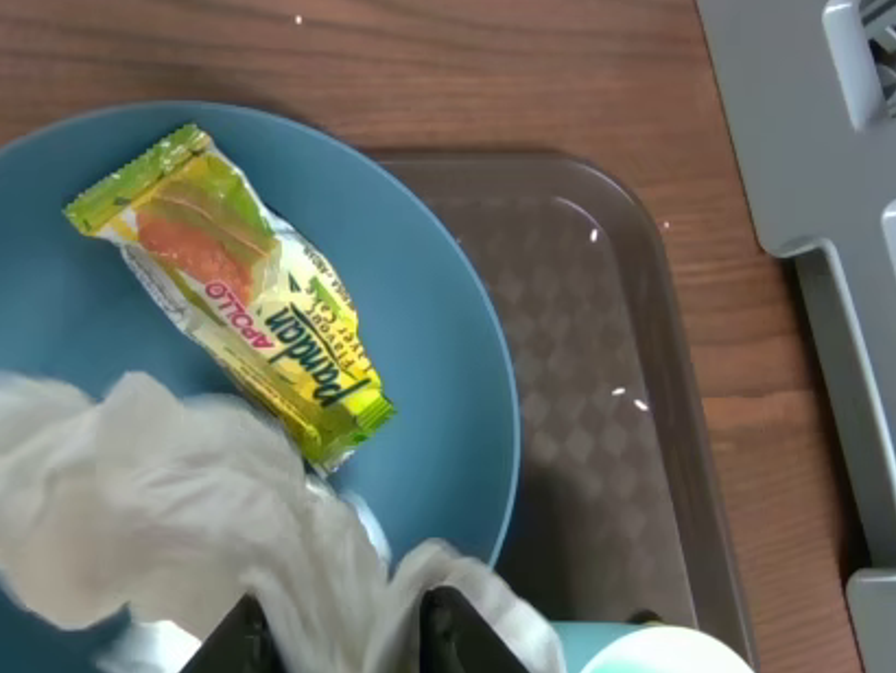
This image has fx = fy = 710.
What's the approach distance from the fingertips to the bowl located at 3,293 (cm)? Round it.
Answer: 15
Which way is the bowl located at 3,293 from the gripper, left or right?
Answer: left
